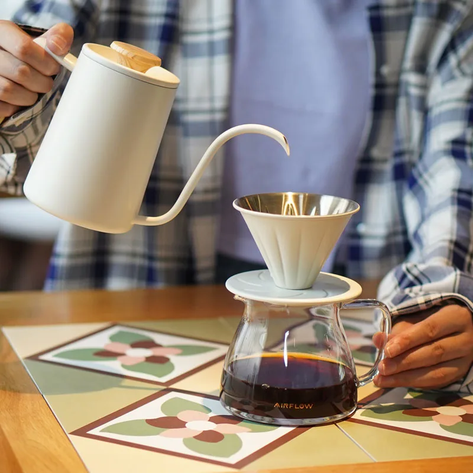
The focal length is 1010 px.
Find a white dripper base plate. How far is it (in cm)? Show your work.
Position in the image: (291, 297)
Opposite edges: (225, 285), (360, 292)
Apparent size = √((360 − 225)² + (292 − 285)²) = 135 px
Actual size ≈ 11.5 cm
Depth = focal length × actual size ÷ apparent size = 1010 × 11.5 ÷ 135 = 86.0 cm
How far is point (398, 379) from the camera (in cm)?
94.9
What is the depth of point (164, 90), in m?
0.853
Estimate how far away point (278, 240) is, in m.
0.842
